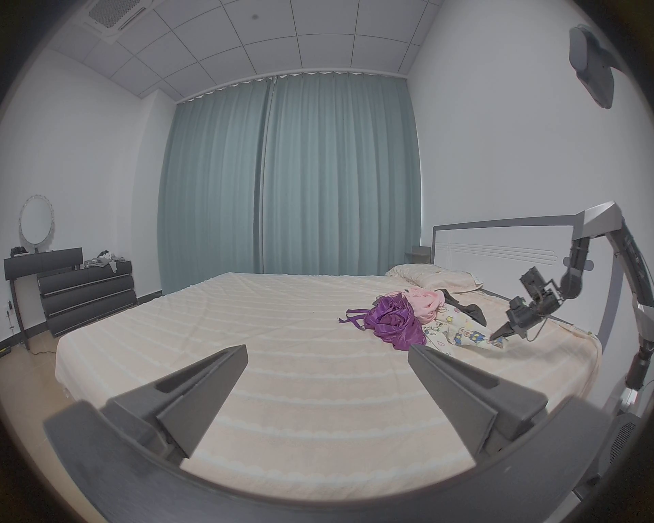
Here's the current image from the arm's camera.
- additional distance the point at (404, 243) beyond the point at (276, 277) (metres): 0.4
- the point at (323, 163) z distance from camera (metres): 1.7
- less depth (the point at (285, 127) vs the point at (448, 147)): point at (448, 147)
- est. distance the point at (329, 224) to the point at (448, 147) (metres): 1.3
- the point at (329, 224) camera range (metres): 1.8
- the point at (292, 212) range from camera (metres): 1.8
